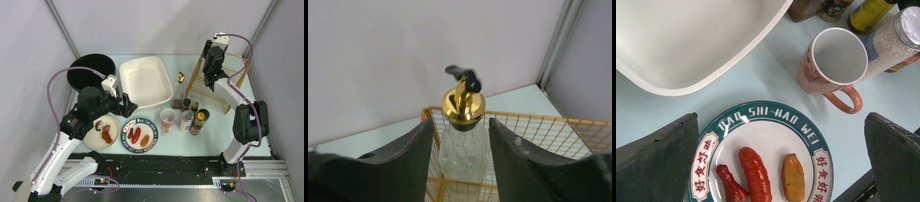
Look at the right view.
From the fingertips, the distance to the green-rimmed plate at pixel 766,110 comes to 268 mm.
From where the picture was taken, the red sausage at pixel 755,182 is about 369 mm away.
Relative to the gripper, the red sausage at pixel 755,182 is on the left.
